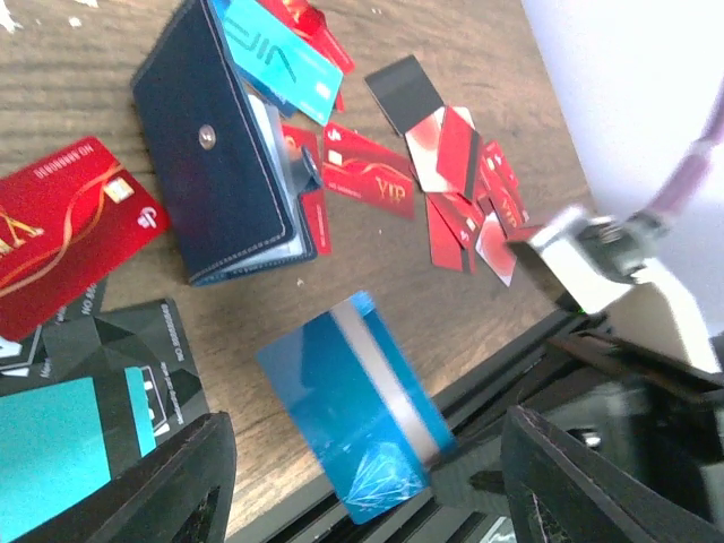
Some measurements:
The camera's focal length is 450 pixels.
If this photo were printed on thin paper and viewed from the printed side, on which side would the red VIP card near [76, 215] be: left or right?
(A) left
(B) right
(A) left
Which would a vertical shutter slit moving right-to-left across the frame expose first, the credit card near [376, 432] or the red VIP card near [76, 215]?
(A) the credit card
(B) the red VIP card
(A) the credit card
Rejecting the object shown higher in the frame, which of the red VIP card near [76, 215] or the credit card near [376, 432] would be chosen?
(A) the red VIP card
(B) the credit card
(B) the credit card
